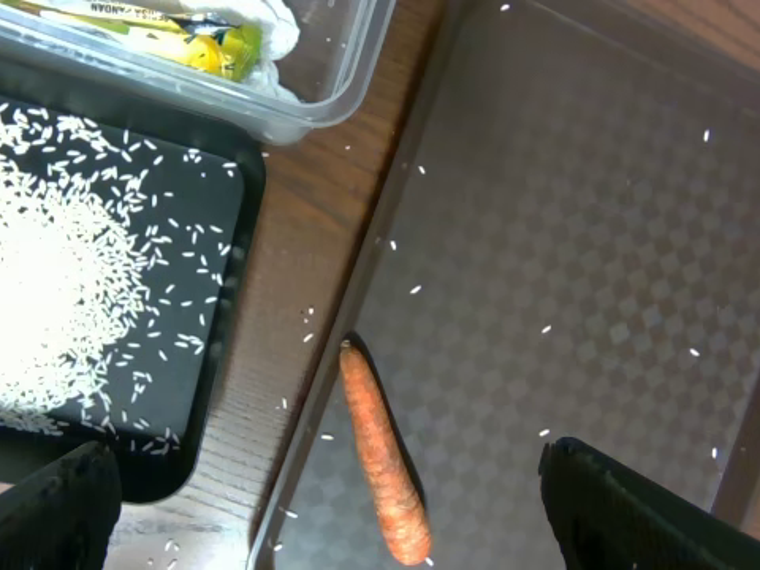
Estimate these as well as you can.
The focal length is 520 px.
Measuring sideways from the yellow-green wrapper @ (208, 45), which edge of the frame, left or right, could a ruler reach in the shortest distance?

left

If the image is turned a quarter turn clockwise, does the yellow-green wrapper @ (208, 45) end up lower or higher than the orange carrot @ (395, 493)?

higher

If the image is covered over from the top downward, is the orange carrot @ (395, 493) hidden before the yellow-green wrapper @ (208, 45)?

no

